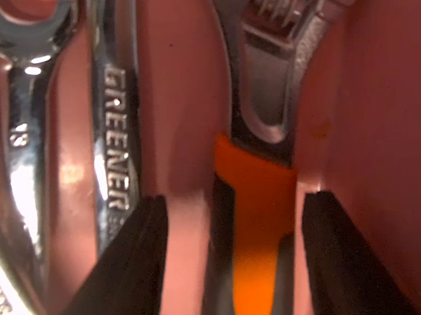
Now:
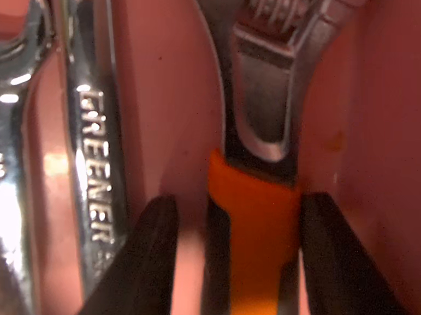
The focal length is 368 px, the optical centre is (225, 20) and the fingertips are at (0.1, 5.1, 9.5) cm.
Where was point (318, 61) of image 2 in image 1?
[314, 53]
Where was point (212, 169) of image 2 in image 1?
[218, 147]
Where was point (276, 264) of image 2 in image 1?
[274, 237]
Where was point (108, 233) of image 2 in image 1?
[123, 200]
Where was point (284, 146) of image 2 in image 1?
[283, 129]
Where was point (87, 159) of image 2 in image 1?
[108, 131]
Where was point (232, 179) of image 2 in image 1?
[236, 157]
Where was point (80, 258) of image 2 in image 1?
[95, 224]
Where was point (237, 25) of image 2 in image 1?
[244, 20]
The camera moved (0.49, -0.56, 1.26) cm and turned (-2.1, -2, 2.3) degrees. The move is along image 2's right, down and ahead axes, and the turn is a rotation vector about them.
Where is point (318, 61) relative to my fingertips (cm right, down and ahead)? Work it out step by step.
Same point in image 1: (314, 53)
Lens distortion: small
Without the rotation = (314, 53) rotated by (2.1, 2, -2.3) degrees = (328, 36)
Shift in y = 36 - 61 = -25 px
Pixels from centre = 36 - 20 = 16 px
Depth = (focal length * move down - pixels from centre * move ahead) / shift = (368 * (-0.56) - 16 * 1.26) / (-25) = (-206.08 - 20.16) / (-25) = -226.24 / (-25) = 9.0 cm
Right of the camera = (x - centre x) * depth / focal length = (318 - 225) * 9.0 / 368 = 2.3 cm
Down from the camera = (y - centre y) * depth / focal length = (61 - 20) * 9.0 / 368 = 1.0 cm
Offset = (right, down, depth) - fingertips = (2.3, 1.0, 9.0) - (0.1, 5.1, 9.5) = (2.2, -4.1, -0.5) cm
Would the fingertips close on that exact spot? no
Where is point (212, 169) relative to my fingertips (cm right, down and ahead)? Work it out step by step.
Same point in image 1: (218, 147)
Lens distortion: small
Without the rotation = (218, 147) rotated by (2.1, 2, -2.3) degrees = (236, 132)
Shift in y = 132 - 169 = -37 px
Pixels from centre = 132 - 20 = 112 px
Depth = (focal length * move down - pixels from centre * move ahead) / shift = (368 * (-0.56) - 112 * 1.26) / (-37) = (-206.08 - 141.12) / (-37) = -347.2 / (-37) = 9.4 cm
Right of the camera ~ -0.3 cm
Down from the camera ~ 3.5 cm
Offset = (right, down, depth) - fingertips = (-0.3, 3.5, 9.4) - (0.1, 5.1, 9.5) = (-0.4, -1.6, -0.1) cm
Would the fingertips close on that exact spot? maybe
